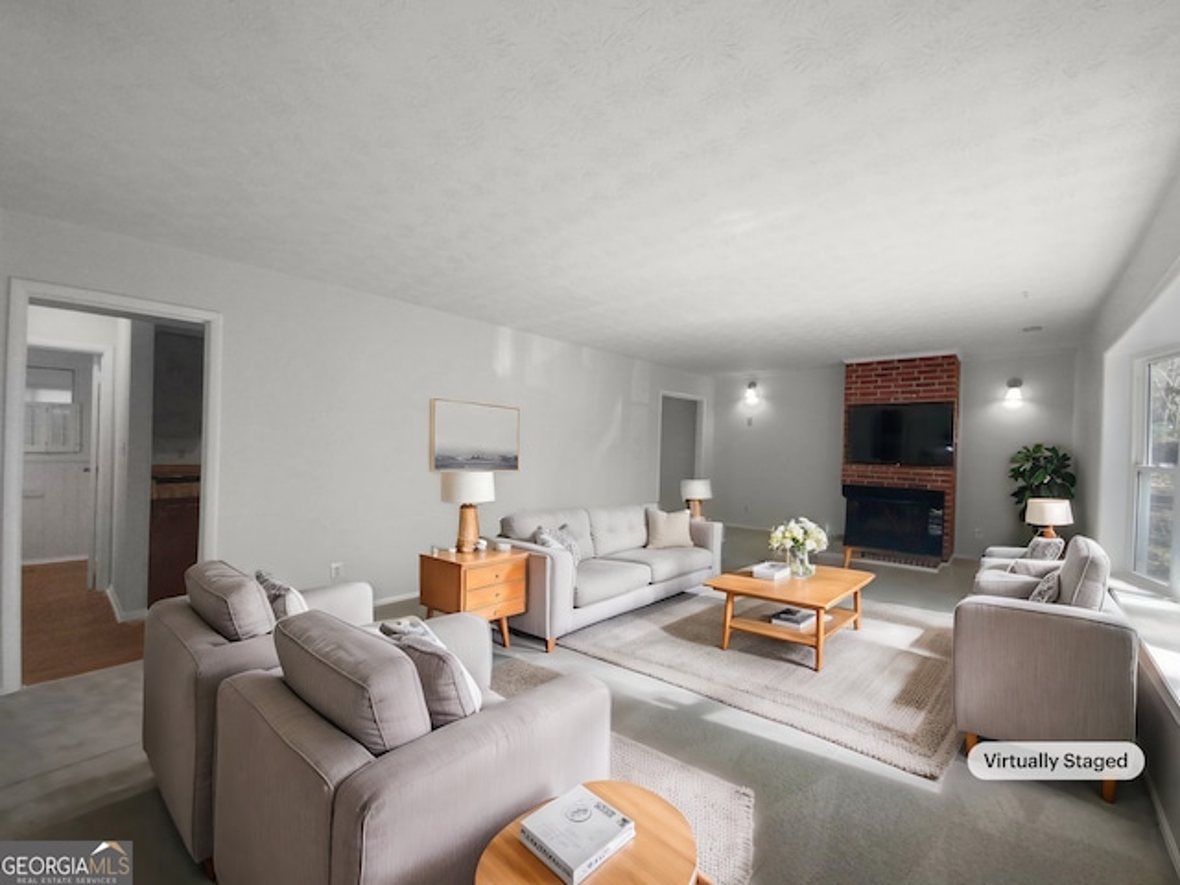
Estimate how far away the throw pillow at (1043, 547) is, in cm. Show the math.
Opposite edges: (1027, 546), (1064, 549)
Actual size ≈ 25.9 cm
Size in the image = √((1064 - 1027)² + (549 - 546)²) = 37 px
Focal length ≈ 570 px
Distance = focal length · actual size / size in the image = 570 · 25.9 / 37 = 399.0 cm
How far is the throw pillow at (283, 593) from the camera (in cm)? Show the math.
Opposite edges: (259, 570), (284, 618)
Actual size ≈ 20.7 cm
Size in the image = √((284 - 259)² + (618 - 570)²) = 54 px
Distance = focal length · actual size / size in the image = 570 · 20.7 / 54 = 218.5 cm
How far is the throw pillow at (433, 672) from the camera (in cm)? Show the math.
Opposite edges: (407, 617), (462, 718)
Actual size ≈ 30.1 cm
Size in the image = √((462 - 407)² + (718 - 617)²) = 115 px
Distance = focal length · actual size / size in the image = 570 · 30.1 / 115 = 149.2 cm
